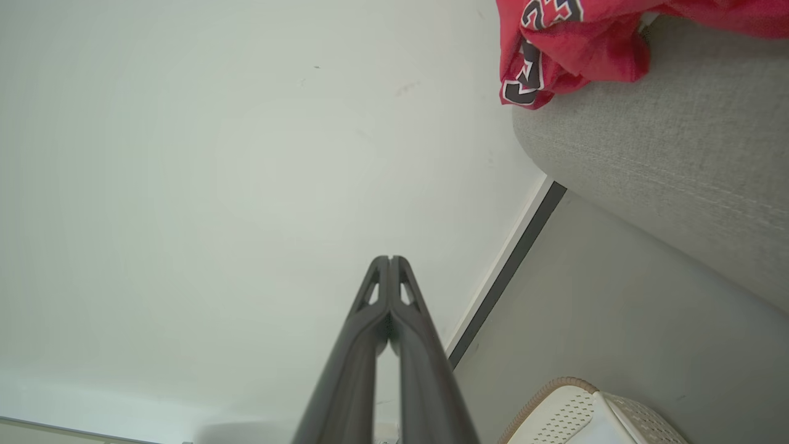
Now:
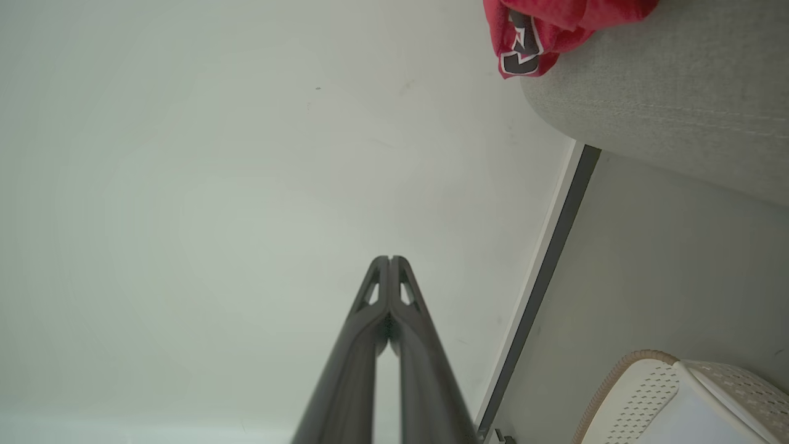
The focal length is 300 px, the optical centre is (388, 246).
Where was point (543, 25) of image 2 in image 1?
[549, 64]
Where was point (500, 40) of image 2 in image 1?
[508, 68]
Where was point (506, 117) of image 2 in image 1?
[490, 141]
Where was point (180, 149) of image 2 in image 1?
[154, 92]
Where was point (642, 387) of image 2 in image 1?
[563, 410]
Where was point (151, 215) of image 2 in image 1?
[105, 155]
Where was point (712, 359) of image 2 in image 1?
[626, 395]
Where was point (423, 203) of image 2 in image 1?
[396, 204]
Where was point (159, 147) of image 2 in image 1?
[132, 85]
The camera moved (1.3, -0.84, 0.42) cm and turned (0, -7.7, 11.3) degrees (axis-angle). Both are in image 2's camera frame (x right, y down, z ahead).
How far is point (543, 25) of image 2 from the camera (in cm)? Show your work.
Match in image 1: (549, 64)
Lens distortion: too large to triangulate
Depth by eye ≈ 19.3 cm
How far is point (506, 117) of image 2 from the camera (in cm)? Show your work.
Match in image 1: (490, 141)
Lens distortion: small
Without the rotation = (490, 141) rotated by (0, 7.7, -11.3) degrees = (513, 113)
Disparity in x = 513 − 506 = 7 px, too small to triangulate
Depth by eye ≈ 58.1 cm
